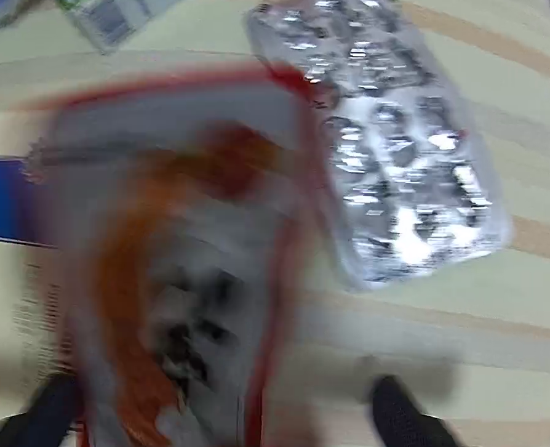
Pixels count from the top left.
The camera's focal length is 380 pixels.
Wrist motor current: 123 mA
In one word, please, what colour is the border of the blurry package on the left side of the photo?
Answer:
Red
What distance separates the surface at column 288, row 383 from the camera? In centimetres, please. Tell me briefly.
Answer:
Maybe 11.1 cm.
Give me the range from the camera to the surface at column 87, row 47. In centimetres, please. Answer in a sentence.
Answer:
That's 12.1 cm.
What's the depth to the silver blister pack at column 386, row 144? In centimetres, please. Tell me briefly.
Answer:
Estimated at 12.0 cm.
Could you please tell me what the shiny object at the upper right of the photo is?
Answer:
It is a silver blister pack.
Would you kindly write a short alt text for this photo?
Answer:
A motion-blurred package with a coloured border and a silver blister pack above a pale striped surface, with dark gripper tips at the bottom edge.
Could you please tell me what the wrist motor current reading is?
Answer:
The wrist motor current is 123 mA.
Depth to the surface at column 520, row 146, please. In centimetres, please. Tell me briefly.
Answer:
Roughly 12.3 cm.
